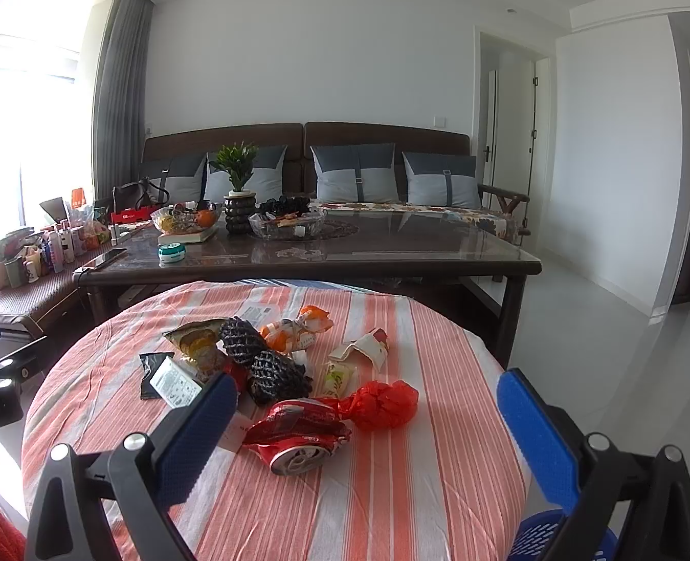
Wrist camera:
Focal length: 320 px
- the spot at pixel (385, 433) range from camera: 29.2 cm.
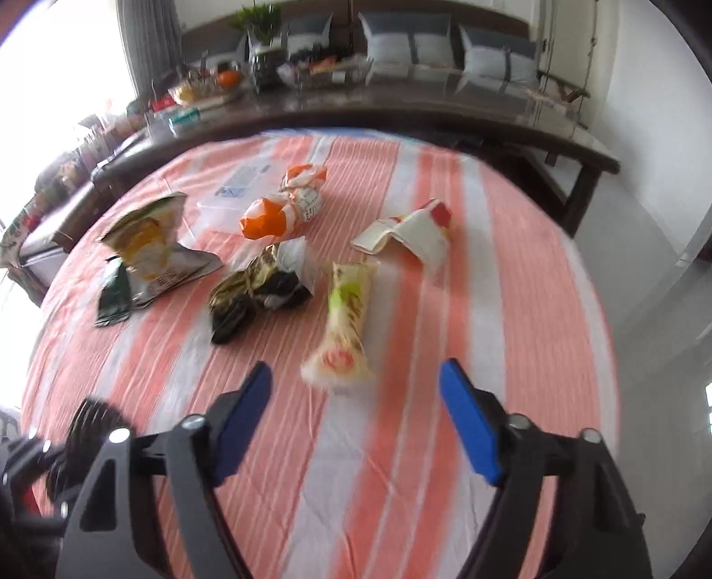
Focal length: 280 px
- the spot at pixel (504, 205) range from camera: 26.4 cm.
